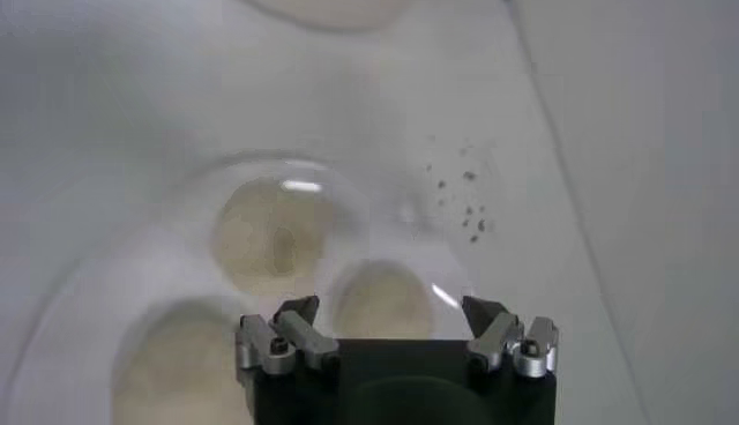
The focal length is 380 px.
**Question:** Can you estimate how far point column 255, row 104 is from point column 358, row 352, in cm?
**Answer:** around 22 cm

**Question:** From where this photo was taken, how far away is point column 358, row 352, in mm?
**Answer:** around 158 mm

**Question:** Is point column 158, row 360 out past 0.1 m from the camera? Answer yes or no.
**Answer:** yes

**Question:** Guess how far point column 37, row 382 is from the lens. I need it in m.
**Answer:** around 0.23 m

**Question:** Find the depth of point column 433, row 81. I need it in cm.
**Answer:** around 36 cm

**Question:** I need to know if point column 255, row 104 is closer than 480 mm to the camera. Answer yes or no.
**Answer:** yes

